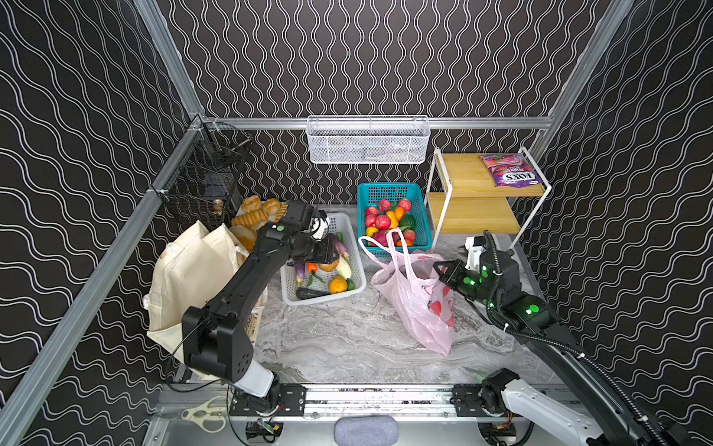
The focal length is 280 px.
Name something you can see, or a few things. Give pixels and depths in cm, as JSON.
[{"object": "striped long bread back", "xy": [248, 219], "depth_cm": 113.2}, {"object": "twisted bun", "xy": [250, 203], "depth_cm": 118.1}, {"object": "green round fruit", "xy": [407, 221], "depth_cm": 109.5}, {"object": "metal base rail", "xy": [426, 401], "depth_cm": 76.9}, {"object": "purple Fox's candy bag", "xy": [513, 169], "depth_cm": 82.2}, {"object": "white wooden two-tier shelf", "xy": [468, 193], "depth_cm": 80.5}]
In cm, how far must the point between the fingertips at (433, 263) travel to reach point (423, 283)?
7.1
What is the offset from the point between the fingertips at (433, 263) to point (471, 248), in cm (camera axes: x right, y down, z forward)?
7.1, -4.4, -6.9
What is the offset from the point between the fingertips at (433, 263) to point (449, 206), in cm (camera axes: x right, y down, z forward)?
7.1, -16.1, 9.1
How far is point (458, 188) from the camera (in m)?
0.813
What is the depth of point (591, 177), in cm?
79.1
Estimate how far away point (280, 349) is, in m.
0.850
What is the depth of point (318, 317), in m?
0.915
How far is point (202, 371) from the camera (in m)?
0.458
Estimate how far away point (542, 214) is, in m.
1.009
